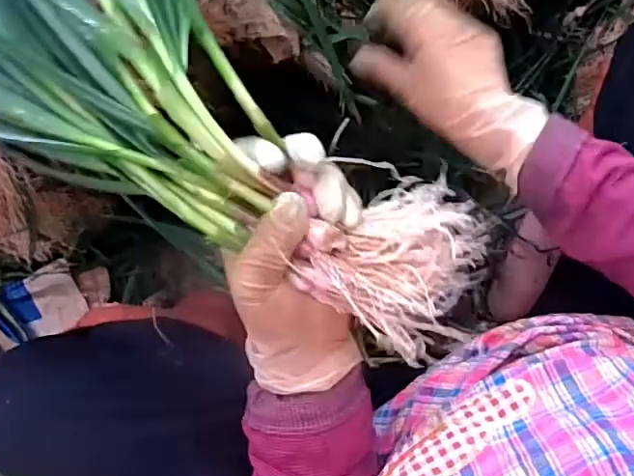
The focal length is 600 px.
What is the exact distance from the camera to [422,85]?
0.416 meters

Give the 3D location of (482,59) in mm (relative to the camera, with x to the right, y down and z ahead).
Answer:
(122, -128, 406)

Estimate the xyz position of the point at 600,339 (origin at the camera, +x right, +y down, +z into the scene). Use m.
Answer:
(0.198, 0.074, 0.379)

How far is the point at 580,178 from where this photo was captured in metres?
0.372

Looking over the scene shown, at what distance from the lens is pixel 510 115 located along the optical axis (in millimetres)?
395

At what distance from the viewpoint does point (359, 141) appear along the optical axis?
65.8 centimetres

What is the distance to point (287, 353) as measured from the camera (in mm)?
358

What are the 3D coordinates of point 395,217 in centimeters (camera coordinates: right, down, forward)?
(4.4, -1.1, 33.3)

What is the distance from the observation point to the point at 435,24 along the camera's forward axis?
15.98 inches

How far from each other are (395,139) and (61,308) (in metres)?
0.433

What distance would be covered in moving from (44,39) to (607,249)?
0.395 m

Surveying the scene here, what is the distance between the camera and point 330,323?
357 millimetres

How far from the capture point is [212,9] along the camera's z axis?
0.466m

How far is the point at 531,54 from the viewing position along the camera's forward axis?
65.1 cm
